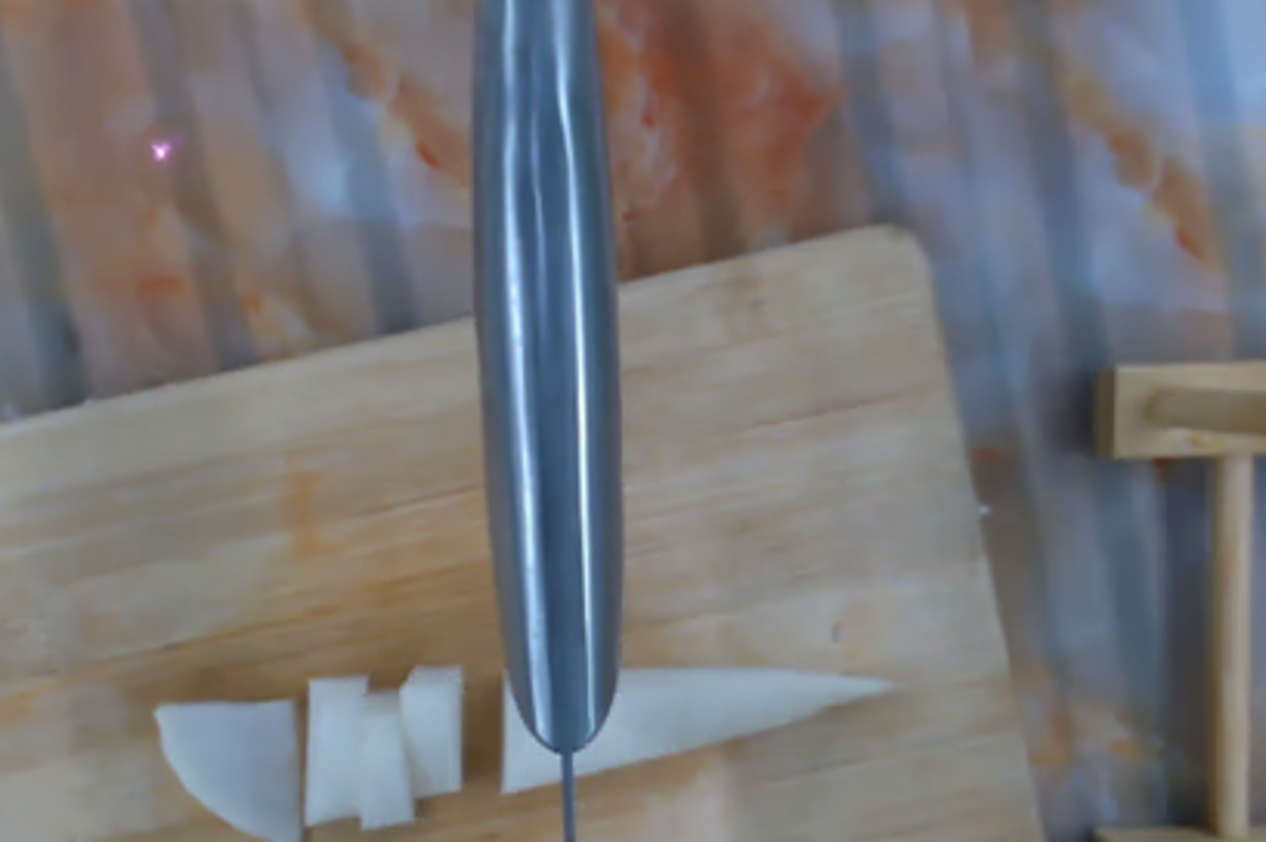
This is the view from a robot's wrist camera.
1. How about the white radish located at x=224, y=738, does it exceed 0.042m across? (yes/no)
no
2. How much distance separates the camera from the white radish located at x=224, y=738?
0.324m
